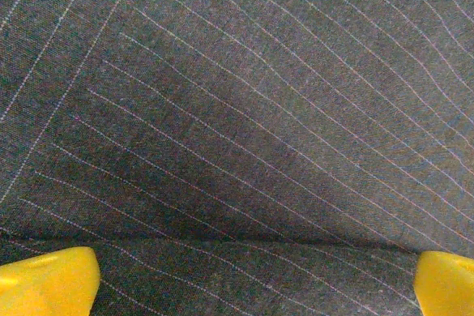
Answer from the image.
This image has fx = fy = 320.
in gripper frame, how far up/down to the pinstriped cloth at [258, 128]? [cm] up 2
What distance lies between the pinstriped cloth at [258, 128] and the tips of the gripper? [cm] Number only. 6
